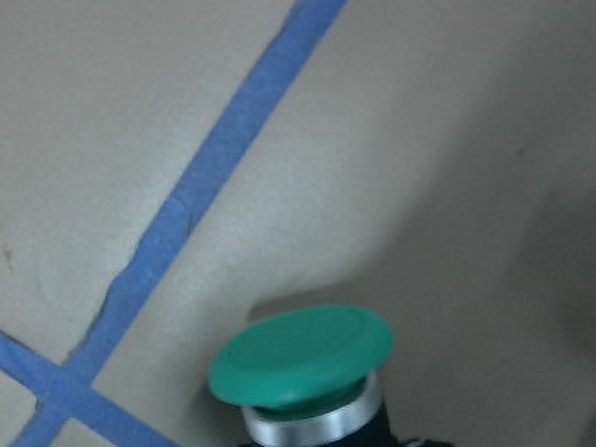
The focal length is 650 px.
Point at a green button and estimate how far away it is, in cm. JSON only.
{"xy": [305, 356], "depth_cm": 14.0}
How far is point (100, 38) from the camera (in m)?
0.156
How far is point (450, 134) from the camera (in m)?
0.155
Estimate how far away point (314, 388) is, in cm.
13.5
